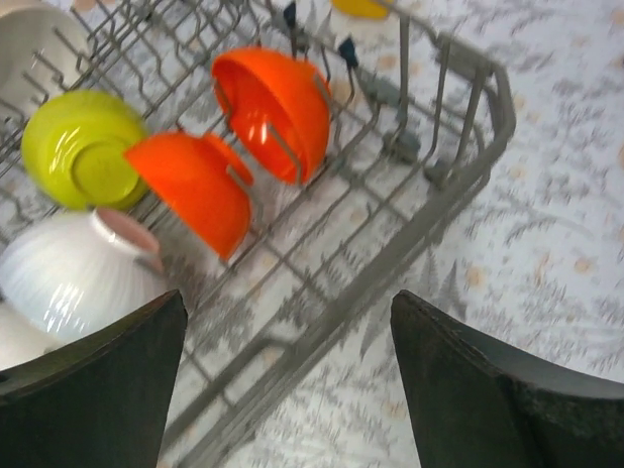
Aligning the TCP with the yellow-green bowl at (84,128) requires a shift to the left.
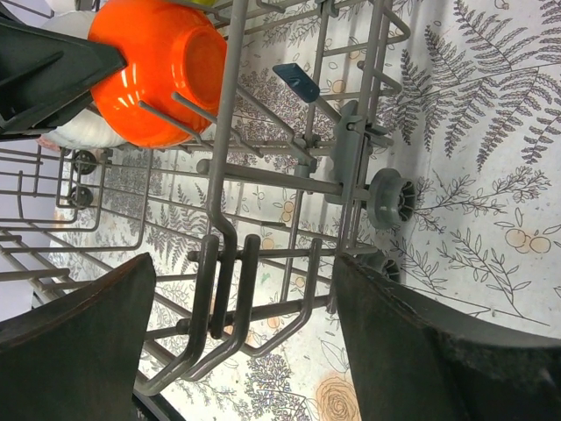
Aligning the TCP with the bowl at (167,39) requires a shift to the left.
